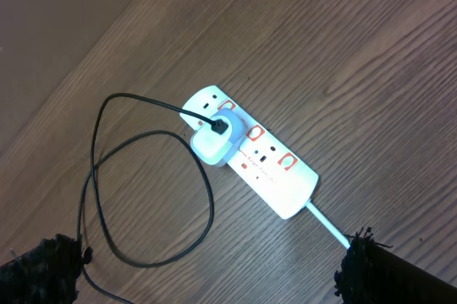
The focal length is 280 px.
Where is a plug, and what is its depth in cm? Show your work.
Position in the image: (216, 139)
Edge pixels: (200, 158), (240, 118)
Size in the image = sqrt((240 - 200)^2 + (158 - 118)^2) = 57 px
Real size ≈ 6.8 cm
Distance = focal length * real size / size in the image = 280 * 6.8 / 57 = 33.4 cm
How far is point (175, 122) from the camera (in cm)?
42.0
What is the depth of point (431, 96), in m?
0.310
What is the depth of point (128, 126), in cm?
45.0
